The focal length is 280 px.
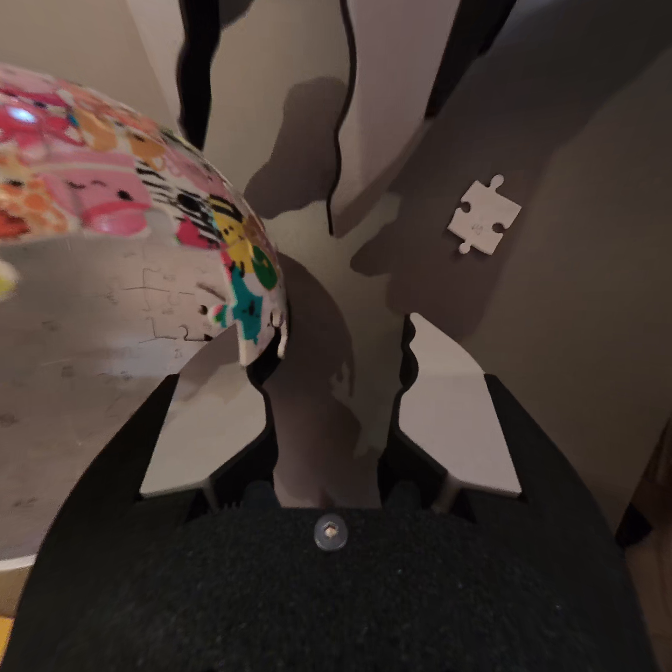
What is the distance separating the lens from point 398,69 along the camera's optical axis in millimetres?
70

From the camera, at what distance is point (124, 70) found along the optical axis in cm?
15.9

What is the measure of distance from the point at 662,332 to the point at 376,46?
181 millimetres

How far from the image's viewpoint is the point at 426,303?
0.493 feet

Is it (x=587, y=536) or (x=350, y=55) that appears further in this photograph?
(x=350, y=55)

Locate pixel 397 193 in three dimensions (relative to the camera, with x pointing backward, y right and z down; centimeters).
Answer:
(-14.8, 3.2, -7.5)

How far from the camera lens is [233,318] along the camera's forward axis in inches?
2.63

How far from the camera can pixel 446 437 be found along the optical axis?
0.070 m

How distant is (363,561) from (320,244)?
13.9cm

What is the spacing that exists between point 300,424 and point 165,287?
10.2 cm

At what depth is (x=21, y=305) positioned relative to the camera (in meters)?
0.095

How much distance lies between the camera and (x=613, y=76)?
0.442 ft

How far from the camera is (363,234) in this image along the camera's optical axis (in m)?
0.152

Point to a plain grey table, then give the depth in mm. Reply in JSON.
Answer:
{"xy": [581, 327], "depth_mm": 143}

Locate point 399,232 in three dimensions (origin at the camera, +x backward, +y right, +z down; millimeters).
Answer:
(-149, 34, -55)

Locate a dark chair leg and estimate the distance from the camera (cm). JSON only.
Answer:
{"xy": [632, 523], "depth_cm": 15.2}

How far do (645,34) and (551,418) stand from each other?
0.616ft

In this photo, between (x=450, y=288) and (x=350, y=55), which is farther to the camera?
(x=450, y=288)

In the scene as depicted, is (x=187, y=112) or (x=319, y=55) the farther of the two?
(x=319, y=55)
